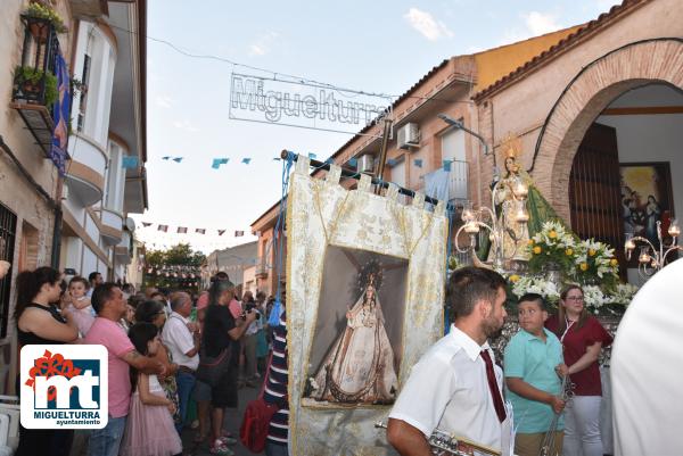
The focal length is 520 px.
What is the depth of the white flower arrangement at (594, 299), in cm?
539.8
